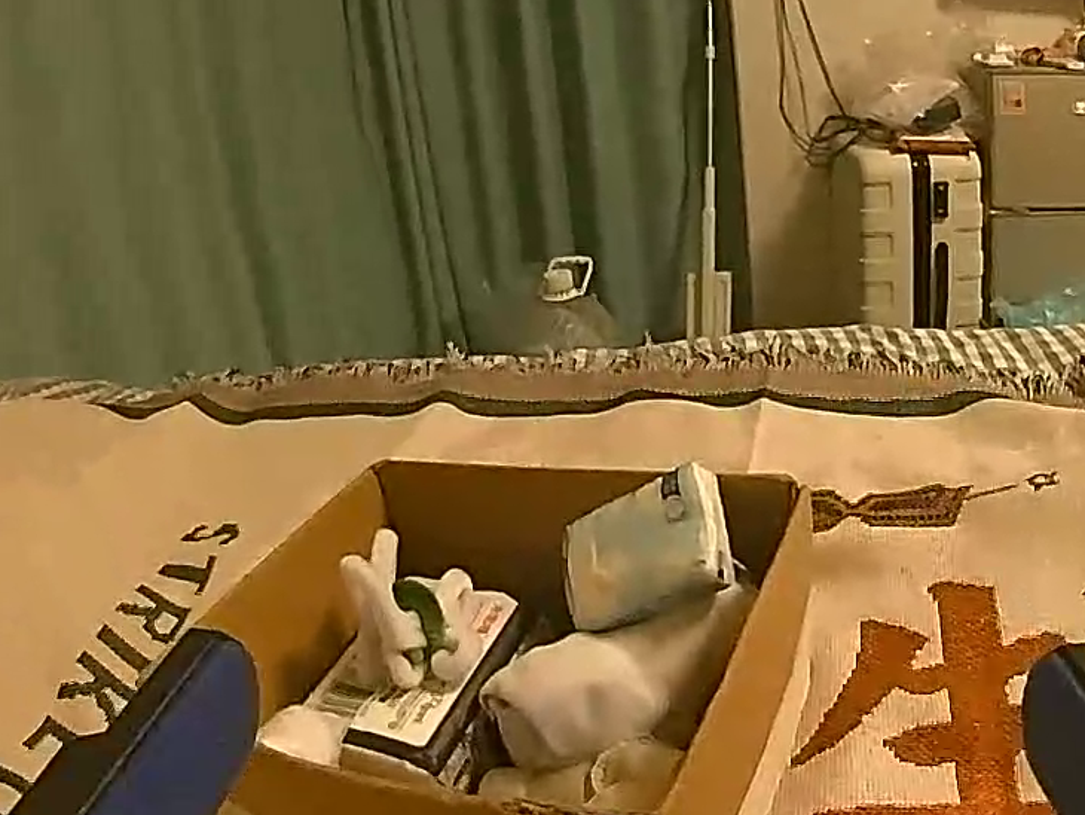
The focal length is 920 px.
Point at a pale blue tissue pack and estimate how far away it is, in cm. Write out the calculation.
Position in the image: (648, 549)
Edges: (623, 493), (667, 611)
Size in the image = sqrt((667 - 623)**2 + (611 - 493)**2) = 126 px
Actual size ~ 5.2 cm
Distance from the camera = focal length * actual size / size in the image = 920 * 5.2 / 126 = 38.0 cm
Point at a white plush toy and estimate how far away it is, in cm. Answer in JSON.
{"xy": [403, 606], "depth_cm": 37.2}
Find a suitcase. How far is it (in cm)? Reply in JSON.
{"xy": [908, 234], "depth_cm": 180.2}
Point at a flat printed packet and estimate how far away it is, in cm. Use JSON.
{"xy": [425, 695], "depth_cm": 35.9}
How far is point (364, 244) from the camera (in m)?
2.16
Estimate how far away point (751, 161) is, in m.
2.21
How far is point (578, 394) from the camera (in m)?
0.68
